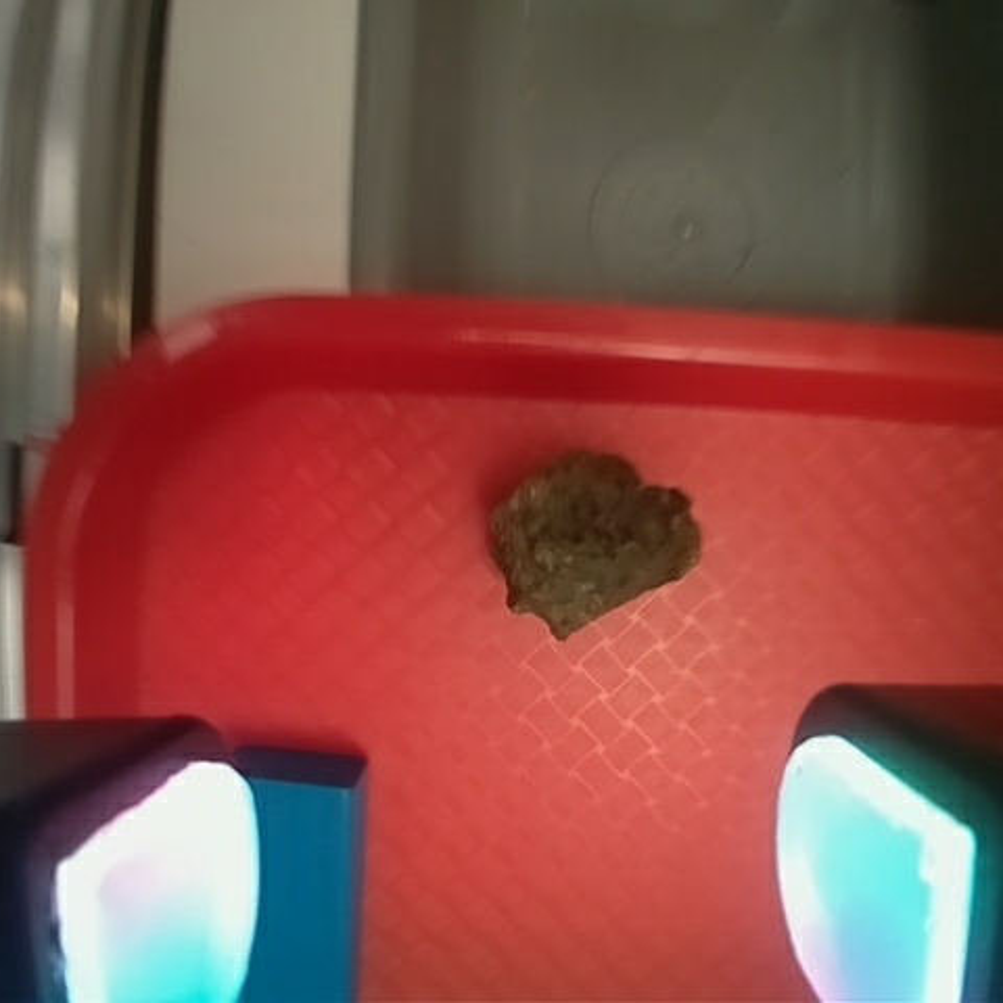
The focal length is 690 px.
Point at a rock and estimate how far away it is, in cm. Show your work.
Location: (592, 542)
Edge pixels: (552, 463), (625, 602)
Apparent size = sqrt((625 - 552)^2 + (602 - 463)^2) = 157 px
Actual size ≈ 3.2 cm
Distance = focal length * actual size / apparent size = 690 * 3.2 / 157 = 14.1 cm
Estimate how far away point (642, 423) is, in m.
0.16
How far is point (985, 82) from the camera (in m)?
0.17
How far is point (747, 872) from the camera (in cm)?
17.2
